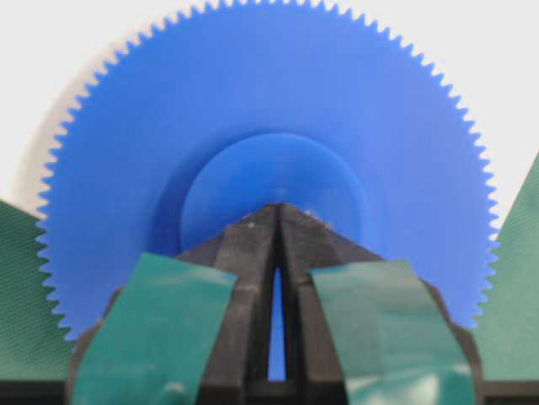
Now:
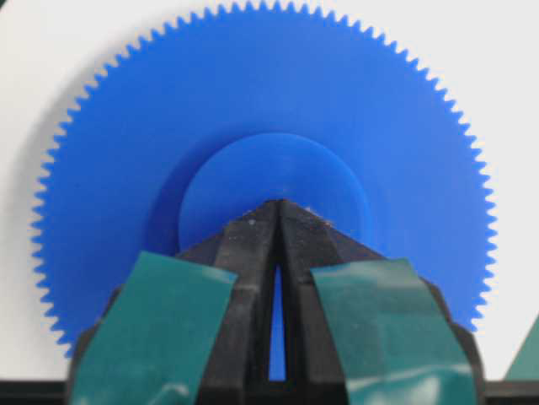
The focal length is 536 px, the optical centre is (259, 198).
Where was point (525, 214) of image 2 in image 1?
out of view
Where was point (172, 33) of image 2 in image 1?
moved
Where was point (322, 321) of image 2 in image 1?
on the gripper
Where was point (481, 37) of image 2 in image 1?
out of view
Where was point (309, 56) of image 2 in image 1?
out of view
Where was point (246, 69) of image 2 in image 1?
out of view
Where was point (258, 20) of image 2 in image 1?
out of view
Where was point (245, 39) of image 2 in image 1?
out of view
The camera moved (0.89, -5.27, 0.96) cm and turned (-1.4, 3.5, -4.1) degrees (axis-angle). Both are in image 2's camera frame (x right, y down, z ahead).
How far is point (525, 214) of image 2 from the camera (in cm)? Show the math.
Same point in image 1: out of view, so can't triangulate
Depth: about 15.5 cm
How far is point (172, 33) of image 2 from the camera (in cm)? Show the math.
Same point in image 1: it moved, so can't triangulate
Depth: about 15.1 cm
